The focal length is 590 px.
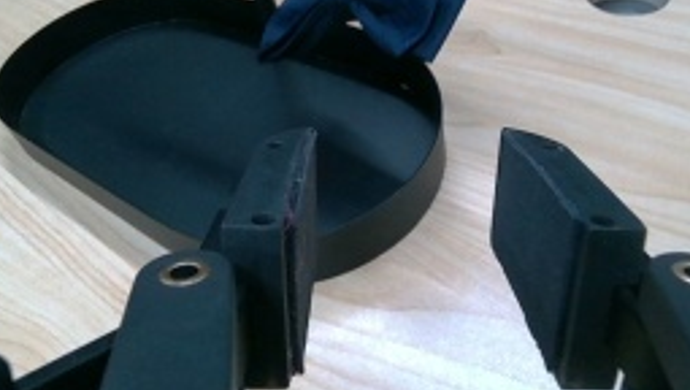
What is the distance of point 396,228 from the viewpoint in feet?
0.84

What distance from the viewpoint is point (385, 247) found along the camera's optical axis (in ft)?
0.85

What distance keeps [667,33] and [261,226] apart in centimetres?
33.4

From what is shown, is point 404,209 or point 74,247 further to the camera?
point 74,247

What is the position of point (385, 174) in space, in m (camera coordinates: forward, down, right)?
(0.290, -0.010, 0.020)

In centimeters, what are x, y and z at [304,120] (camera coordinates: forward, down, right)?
(32.7, -4.2, -2.2)

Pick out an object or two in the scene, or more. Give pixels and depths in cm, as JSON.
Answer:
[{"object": "black oval tray", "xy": [166, 120], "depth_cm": 34.8}]

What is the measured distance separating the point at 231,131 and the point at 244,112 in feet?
0.05

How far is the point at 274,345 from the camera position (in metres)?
0.08

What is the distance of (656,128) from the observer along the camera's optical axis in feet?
0.92

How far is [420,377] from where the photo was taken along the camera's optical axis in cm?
22.1

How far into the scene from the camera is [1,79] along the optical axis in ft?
1.20

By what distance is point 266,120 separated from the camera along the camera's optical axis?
0.33 meters

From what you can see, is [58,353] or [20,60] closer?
[58,353]

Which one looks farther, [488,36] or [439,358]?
[488,36]

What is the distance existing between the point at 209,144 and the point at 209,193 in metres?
0.04

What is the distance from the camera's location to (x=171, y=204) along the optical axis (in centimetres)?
30.1

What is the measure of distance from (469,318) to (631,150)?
120 mm
